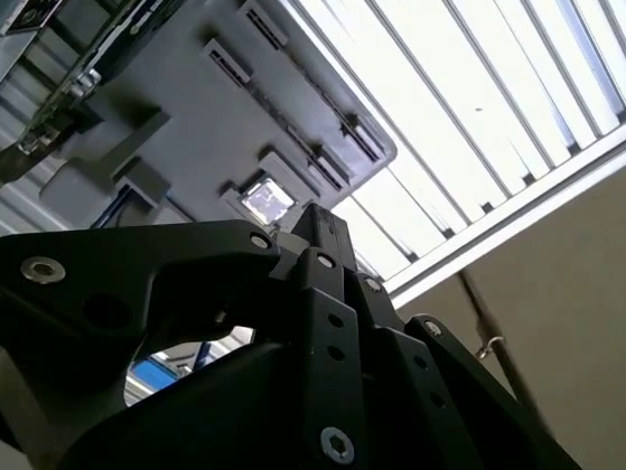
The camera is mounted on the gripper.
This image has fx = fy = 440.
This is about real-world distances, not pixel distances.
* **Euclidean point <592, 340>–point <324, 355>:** 1425 millimeters.
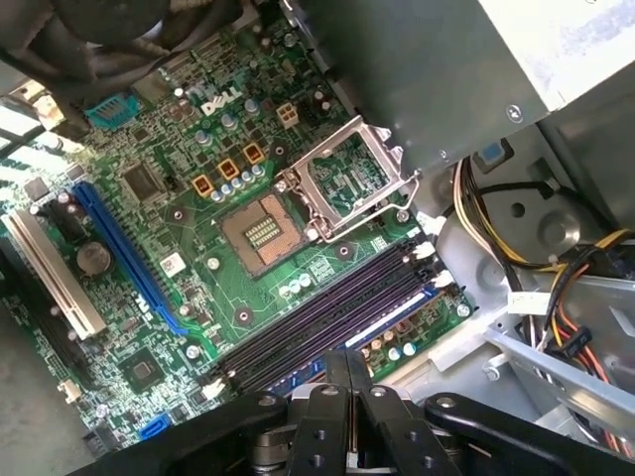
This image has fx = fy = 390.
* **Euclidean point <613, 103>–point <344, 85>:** 150 millimeters.
